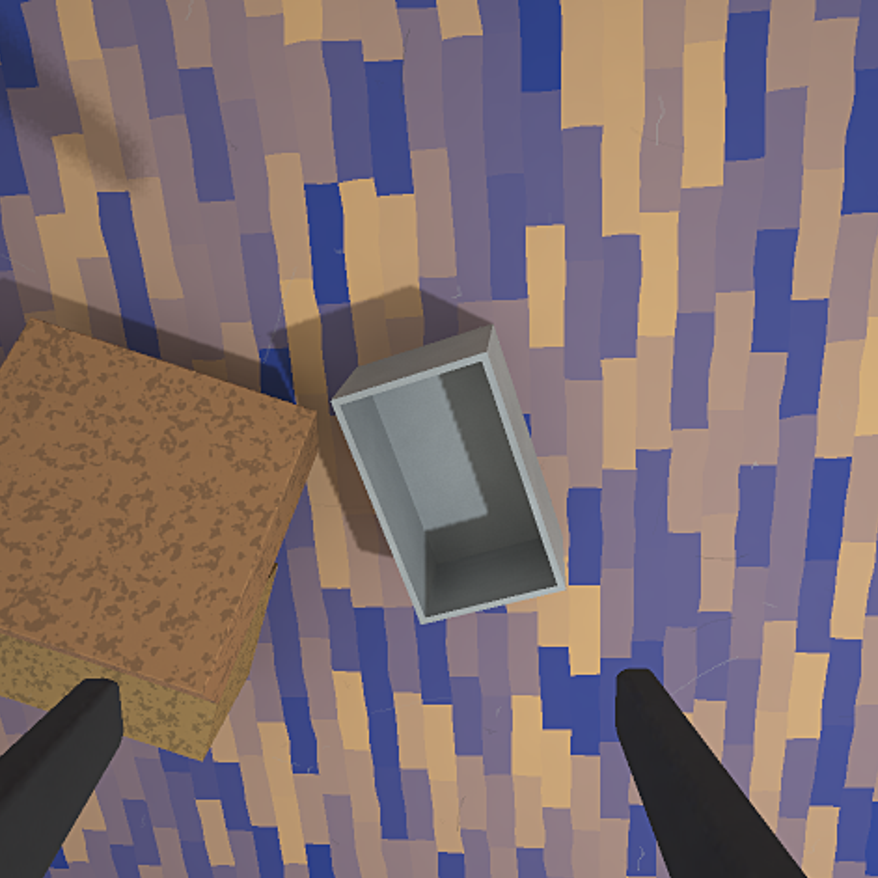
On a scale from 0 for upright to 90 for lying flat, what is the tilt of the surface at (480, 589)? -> 0°
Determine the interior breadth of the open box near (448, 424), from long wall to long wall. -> 5.1cm
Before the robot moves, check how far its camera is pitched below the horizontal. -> 69°
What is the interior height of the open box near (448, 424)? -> 4.1cm
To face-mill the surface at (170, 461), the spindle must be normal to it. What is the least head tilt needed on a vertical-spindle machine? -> 45°
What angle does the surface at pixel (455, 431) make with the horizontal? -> 0°
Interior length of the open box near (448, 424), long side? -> 8.7cm
